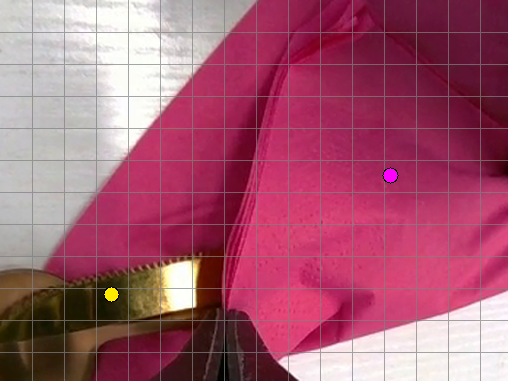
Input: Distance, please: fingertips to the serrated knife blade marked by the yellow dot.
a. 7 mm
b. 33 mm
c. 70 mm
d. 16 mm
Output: b
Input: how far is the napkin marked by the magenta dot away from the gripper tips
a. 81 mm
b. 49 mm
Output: a
